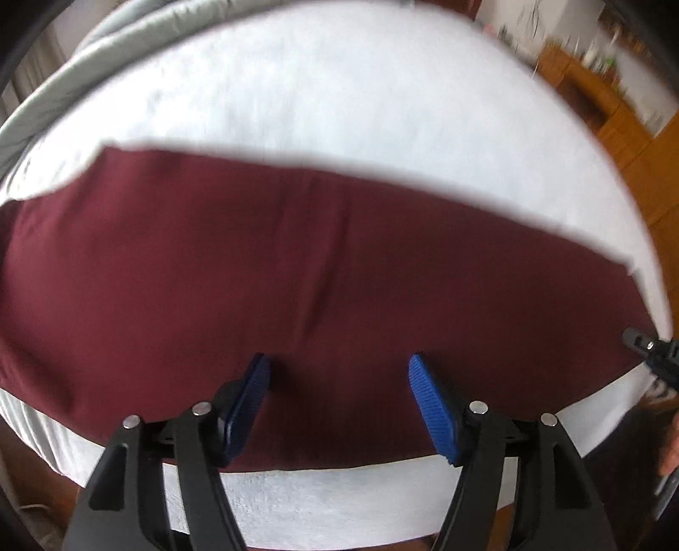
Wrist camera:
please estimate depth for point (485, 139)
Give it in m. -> It's 0.237 m away.
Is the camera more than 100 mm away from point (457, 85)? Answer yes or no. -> yes
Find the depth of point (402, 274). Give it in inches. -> It's roughly 5.8 in from the lens.
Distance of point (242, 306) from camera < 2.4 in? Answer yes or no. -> no
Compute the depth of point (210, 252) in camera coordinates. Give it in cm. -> I'd estimate 13.4 cm.
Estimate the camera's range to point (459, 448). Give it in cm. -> I'd say 6.3 cm.
